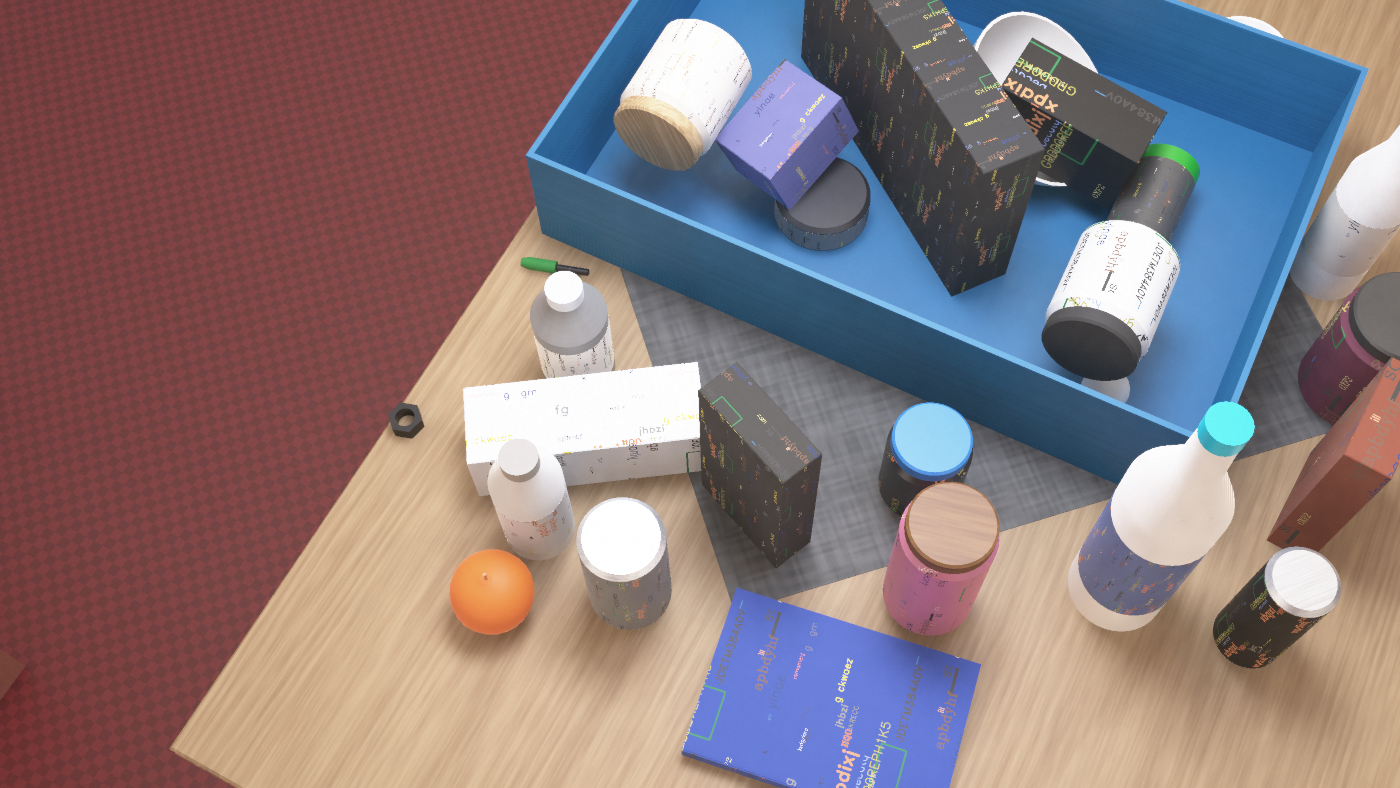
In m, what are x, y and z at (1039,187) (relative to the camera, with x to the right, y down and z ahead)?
(0.311, -0.189, 1.349)

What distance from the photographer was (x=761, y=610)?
45.62 inches

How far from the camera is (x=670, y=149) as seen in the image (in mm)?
1252

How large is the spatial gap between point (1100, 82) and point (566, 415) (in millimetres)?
540

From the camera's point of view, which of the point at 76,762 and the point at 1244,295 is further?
the point at 76,762

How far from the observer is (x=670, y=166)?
1.28 m

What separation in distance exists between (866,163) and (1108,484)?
14.63 inches

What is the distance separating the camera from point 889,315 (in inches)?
45.94

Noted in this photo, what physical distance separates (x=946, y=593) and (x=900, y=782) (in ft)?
0.49

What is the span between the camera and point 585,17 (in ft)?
7.77

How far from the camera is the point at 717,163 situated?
1368mm

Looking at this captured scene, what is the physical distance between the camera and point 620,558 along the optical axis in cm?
106.8

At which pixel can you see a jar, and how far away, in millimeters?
(682, 94), 1221 millimeters

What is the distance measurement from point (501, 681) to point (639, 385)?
258 millimetres

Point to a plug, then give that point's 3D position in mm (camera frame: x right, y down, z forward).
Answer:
[550,266], at (-133, -113, 1311)

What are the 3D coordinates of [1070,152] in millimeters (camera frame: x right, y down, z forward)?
(319, -208, 1269)

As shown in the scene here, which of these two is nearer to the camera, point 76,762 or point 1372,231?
point 1372,231

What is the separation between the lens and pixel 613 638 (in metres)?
1.17

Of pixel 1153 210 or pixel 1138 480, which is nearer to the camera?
pixel 1138 480
